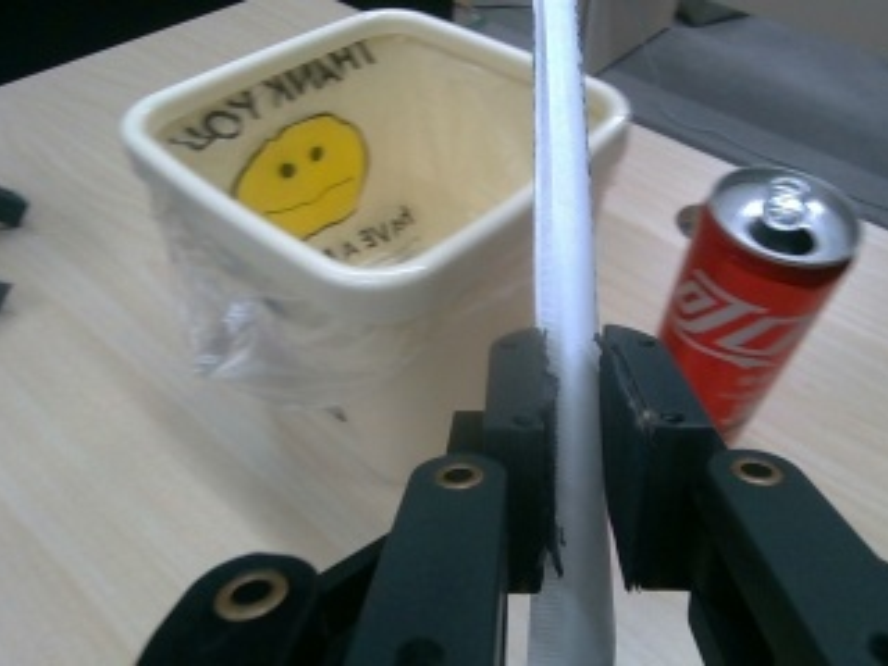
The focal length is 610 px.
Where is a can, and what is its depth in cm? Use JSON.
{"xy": [775, 242], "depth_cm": 21.0}
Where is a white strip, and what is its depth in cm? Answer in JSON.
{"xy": [570, 628], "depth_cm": 8.0}
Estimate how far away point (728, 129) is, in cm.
172.6
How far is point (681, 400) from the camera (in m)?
0.077
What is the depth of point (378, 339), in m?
0.194
